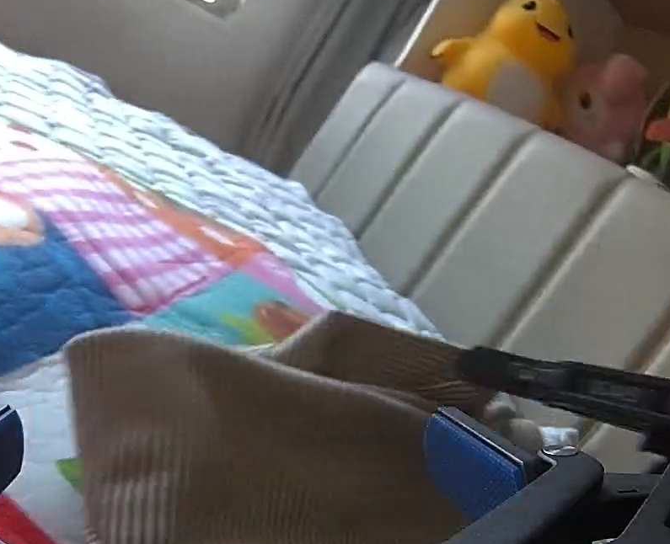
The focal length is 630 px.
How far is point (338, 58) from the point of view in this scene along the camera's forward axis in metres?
1.93

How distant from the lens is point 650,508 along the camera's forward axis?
0.08 m

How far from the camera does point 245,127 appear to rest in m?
2.02

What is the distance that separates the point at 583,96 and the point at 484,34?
0.891 feet

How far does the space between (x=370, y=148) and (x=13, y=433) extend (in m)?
1.06

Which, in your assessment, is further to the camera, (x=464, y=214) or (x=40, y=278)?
(x=464, y=214)

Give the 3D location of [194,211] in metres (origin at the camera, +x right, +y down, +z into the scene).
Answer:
(-0.148, -0.064, 0.651)

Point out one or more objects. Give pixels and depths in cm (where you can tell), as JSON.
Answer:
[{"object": "yellow plush toy", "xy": [515, 58], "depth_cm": 121.0}, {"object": "padded headboard", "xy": [515, 226], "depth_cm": 82.3}, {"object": "brown-and-cream striped garment", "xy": [254, 445]}]

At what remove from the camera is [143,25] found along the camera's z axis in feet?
5.76

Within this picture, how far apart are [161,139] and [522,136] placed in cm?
54.1

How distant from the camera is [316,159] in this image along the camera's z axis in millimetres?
1254

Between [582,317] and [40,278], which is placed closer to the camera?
[40,278]

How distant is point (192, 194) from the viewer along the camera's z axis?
747 mm

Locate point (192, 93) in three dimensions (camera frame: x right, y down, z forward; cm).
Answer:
(-44.2, -56.9, 190.6)

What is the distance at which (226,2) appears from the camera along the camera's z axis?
1.89m

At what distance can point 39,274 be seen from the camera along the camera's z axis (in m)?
0.33

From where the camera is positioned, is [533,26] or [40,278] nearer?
[40,278]

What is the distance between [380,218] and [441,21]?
1.802ft
